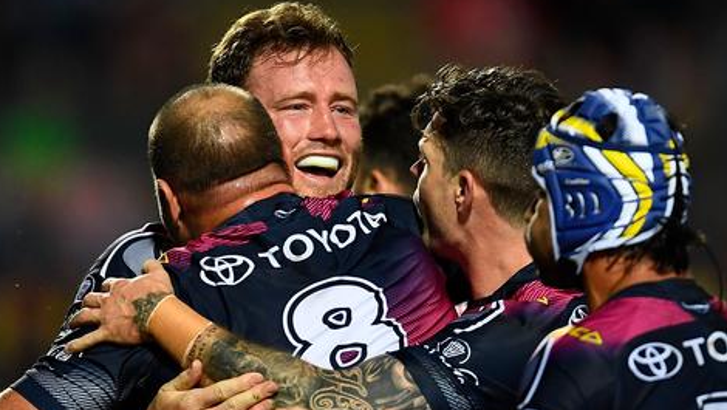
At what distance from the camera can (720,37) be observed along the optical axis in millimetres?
24875

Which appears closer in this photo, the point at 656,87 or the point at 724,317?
the point at 724,317

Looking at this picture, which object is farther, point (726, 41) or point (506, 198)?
point (726, 41)

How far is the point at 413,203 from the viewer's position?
10.5m

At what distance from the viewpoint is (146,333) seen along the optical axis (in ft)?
28.9

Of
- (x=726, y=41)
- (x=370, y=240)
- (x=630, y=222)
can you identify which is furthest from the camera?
(x=726, y=41)

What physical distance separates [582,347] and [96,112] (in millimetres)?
16753

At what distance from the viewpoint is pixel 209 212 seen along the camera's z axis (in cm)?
937

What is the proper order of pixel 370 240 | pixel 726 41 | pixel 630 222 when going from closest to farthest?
1. pixel 630 222
2. pixel 370 240
3. pixel 726 41

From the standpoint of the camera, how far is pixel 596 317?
8022mm

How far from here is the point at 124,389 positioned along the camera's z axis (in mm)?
8937

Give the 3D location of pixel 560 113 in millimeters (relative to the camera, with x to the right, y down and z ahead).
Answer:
(525, -243, 8328)

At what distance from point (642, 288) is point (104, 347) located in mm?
1694

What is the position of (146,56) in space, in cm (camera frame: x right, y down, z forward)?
(-177, -121, 2543)

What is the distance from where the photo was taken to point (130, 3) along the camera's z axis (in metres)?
25.9

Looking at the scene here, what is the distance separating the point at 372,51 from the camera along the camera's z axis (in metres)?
27.2

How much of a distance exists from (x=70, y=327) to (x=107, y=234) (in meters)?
14.4

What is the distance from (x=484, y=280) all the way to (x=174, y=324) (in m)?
1.44

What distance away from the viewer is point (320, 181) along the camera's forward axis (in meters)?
11.6

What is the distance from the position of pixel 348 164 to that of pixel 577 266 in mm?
3624

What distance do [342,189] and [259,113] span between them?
2311 millimetres

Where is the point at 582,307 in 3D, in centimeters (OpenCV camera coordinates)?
(66, 31, 937)

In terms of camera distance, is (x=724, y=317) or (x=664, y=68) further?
(x=664, y=68)
